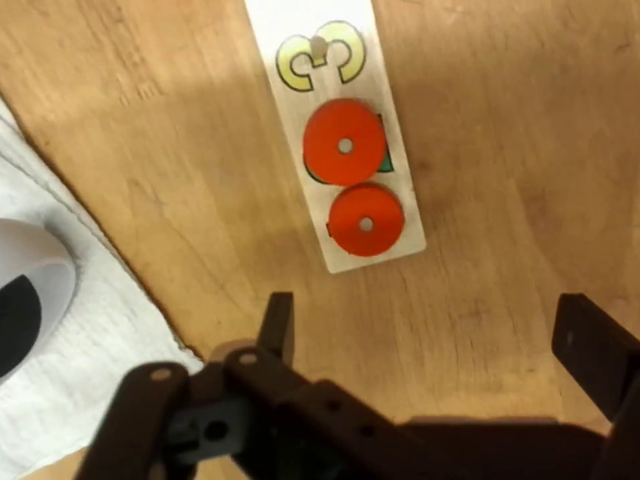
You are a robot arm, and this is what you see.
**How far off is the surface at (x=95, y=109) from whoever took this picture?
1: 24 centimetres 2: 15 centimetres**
1

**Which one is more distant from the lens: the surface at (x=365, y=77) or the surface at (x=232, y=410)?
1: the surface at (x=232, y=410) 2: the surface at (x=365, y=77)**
2

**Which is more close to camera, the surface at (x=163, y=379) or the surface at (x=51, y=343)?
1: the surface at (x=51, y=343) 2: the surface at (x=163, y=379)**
2

